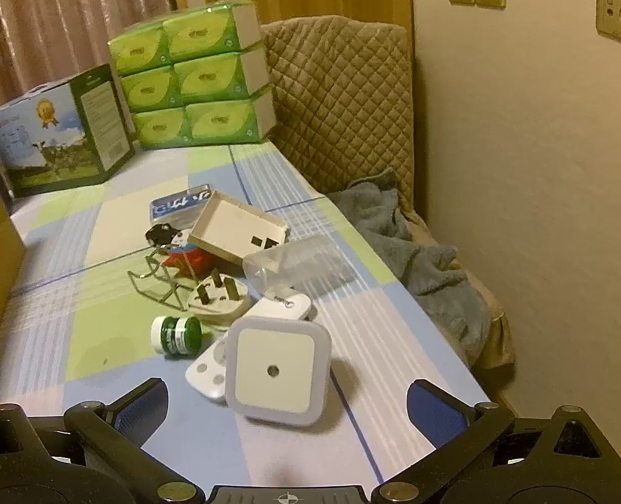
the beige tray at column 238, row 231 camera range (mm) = 377
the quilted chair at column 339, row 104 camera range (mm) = 819
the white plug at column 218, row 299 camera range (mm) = 311
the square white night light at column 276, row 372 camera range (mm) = 225
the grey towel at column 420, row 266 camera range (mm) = 741
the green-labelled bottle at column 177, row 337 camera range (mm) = 271
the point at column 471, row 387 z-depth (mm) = 240
